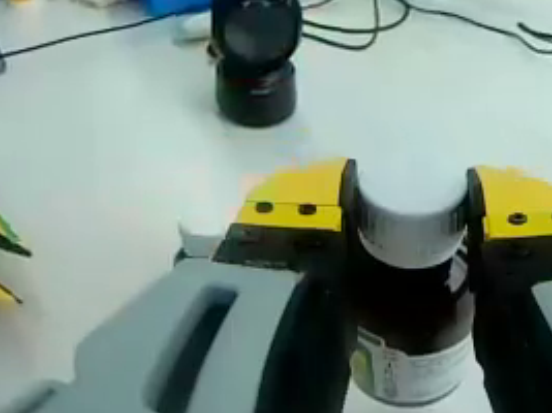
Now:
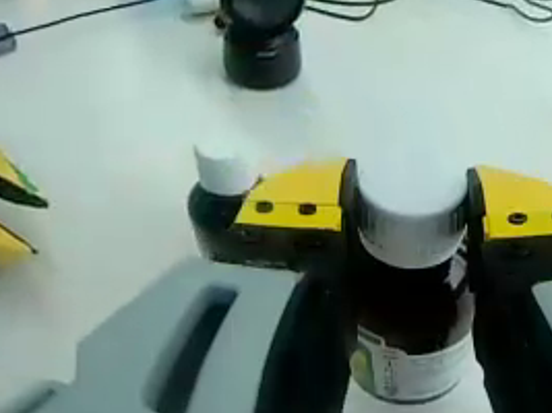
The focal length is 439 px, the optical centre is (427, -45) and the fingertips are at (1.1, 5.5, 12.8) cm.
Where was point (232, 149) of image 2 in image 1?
[225, 191]
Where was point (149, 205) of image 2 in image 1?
[140, 247]
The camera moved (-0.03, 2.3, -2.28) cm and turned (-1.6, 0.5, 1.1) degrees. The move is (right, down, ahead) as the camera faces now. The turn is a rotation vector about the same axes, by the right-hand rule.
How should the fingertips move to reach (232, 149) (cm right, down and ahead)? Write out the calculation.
Same point in image 1: (225, 191)
Lens distortion: too large to triangulate
Depth ≈ 16.6 cm
Right of the camera ≈ -8.6 cm
Down from the camera ≈ 8.6 cm
From the fingertips = (right, down, depth) - fingertips = (-8.6, 8.6, 16.6) - (1.1, 5.5, 12.8) = (-9.7, 3.1, 3.8) cm
If I closed now, would that point be between the fingertips? no
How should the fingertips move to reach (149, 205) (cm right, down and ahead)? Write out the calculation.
Same point in image 1: (140, 247)
Lens distortion: too large to triangulate
Depth ≈ 21.3 cm
Right of the camera ≈ -18.6 cm
Down from the camera ≈ 16.7 cm
From the fingertips = (right, down, depth) - fingertips = (-18.6, 16.7, 21.3) - (1.1, 5.5, 12.8) = (-19.7, 11.2, 8.5) cm
If I closed now, would that point be between the fingertips? no
